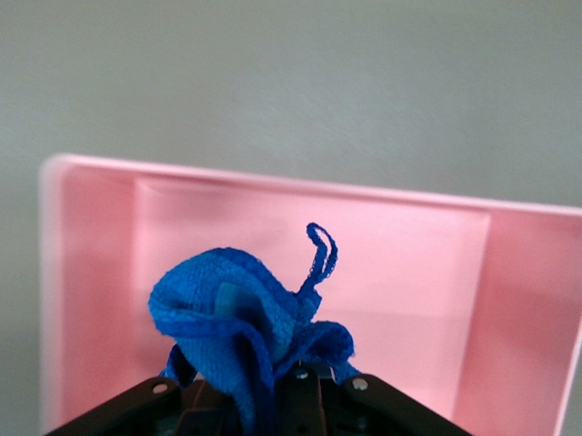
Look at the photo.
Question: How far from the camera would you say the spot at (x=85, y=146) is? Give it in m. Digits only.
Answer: 0.271

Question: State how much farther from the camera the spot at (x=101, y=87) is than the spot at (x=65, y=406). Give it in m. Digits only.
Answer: 0.037

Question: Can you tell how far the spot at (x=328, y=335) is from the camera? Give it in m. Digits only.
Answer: 0.129

